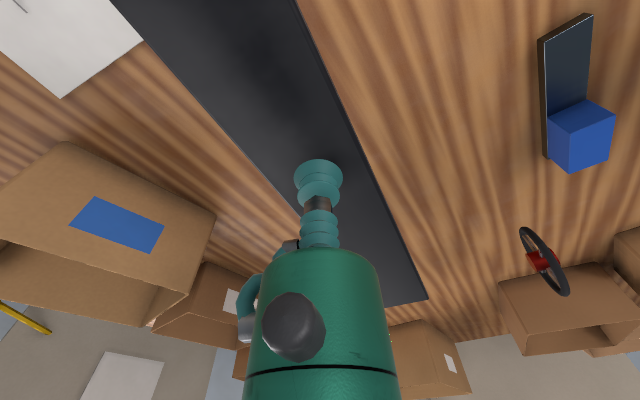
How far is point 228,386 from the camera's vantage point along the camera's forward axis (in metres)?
1.980

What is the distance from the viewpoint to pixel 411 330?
1.030 metres

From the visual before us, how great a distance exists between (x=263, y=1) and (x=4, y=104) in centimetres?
54.2

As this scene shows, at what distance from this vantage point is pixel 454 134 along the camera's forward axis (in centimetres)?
41.0

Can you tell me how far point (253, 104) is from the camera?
96mm

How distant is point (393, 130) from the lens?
0.403 meters

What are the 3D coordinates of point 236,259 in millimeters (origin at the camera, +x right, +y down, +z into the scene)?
(-232, 165, 678)

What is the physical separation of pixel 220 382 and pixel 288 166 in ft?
8.093

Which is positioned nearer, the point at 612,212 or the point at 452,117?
the point at 452,117

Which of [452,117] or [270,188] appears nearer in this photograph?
[452,117]

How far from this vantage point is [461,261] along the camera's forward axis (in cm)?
70.5

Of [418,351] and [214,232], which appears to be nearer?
[214,232]

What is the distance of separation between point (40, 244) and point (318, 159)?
425 millimetres

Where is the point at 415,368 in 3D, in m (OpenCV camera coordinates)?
(0.370, 0.654, 0.947)

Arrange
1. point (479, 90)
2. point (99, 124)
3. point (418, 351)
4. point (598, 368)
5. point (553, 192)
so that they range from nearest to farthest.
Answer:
1. point (479, 90)
2. point (99, 124)
3. point (553, 192)
4. point (418, 351)
5. point (598, 368)

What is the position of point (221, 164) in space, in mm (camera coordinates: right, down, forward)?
(-180, -65, 446)

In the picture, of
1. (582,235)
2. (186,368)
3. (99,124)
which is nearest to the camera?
(99,124)

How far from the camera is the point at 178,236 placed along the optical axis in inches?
17.90

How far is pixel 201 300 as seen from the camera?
61.4 cm

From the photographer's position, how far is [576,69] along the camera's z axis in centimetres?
32.5

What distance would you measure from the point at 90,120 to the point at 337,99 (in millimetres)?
473

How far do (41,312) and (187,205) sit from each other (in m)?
1.195

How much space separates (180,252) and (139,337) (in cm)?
129.4
